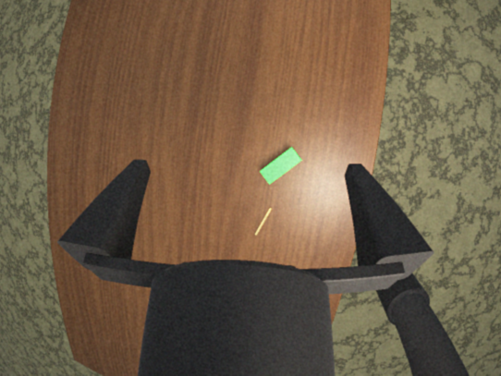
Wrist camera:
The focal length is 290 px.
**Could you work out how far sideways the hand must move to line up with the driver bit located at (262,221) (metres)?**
Close to 0.015 m to the right.

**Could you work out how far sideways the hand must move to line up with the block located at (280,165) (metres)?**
Close to 0.041 m to the right.

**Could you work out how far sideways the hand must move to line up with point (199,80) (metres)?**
Close to 0.097 m to the left.

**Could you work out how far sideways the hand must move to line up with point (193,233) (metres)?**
Close to 0.109 m to the left.

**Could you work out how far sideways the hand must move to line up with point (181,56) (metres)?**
Close to 0.131 m to the left.

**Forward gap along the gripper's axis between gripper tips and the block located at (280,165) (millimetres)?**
Around 198 mm forward.

